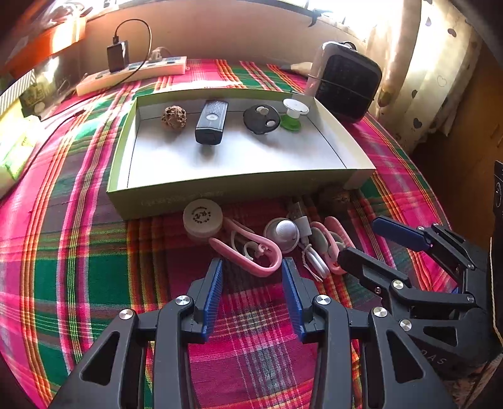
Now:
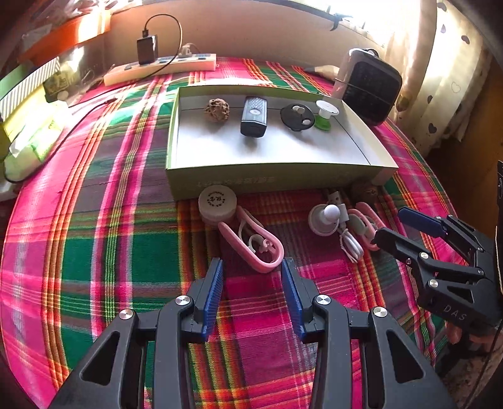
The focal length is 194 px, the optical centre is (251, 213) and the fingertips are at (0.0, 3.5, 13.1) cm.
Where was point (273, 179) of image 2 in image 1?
[222, 192]
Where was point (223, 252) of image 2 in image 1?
[169, 274]
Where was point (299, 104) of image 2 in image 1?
[264, 105]
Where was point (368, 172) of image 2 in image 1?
[339, 176]
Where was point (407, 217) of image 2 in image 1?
[383, 228]
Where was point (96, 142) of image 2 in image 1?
[62, 159]
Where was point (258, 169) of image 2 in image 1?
[206, 183]
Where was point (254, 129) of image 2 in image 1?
[209, 136]
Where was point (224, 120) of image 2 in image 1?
[180, 128]
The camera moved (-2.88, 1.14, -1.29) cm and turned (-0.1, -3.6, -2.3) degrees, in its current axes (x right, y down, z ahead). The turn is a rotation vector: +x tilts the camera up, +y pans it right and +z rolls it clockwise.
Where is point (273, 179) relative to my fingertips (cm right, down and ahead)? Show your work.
Match in image 1: (222, 192)
Lens distortion: small
Corrected for the turn = (222, 192) rotated by (0.1, 3.6, 2.3) degrees = (235, 191)
Shift in x = 235 - 273 = -38 px
Pixels from centre = 235 - 251 = -16 px
Depth = (focal length × move right - pixels from centre × move ahead) / shift = (194 × (-2.88) - (-16) × (-1.29)) / (-38) = (-558.72 - 20.64) / (-38) = -579.36 / (-38) = 15.2 cm
Right of the camera = (x - centre x) × depth / focal length = (273 - 251) × 15.2 / 194 = 1.7 cm
Down from the camera = (y - centre y) × depth / focal length = (179 - 213) × 15.2 / 194 = -2.7 cm
From the fingertips = (right, down, depth) - fingertips = (1.7, -2.7, 15.2) - (0.0, 3.5, 13.1) = (1.7, -6.2, 2.1) cm
Would closing now pinch that exact spot? no
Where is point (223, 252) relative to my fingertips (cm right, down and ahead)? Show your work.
Match in image 1: (169, 274)
Lens distortion: too large to triangulate
Depth ≈ 13.4 cm
Right of the camera = (x - centre x) × depth / focal length = (223 - 251) × 13.4 / 194 = -1.9 cm
Down from the camera = (y - centre y) × depth / focal length = (252 - 213) × 13.4 / 194 = 2.7 cm
From the fingertips = (right, down, depth) - fingertips = (-1.9, 2.7, 13.4) - (0.0, 3.5, 13.1) = (-1.9, -0.8, 0.3) cm
Would closing now pinch that exact spot? maybe
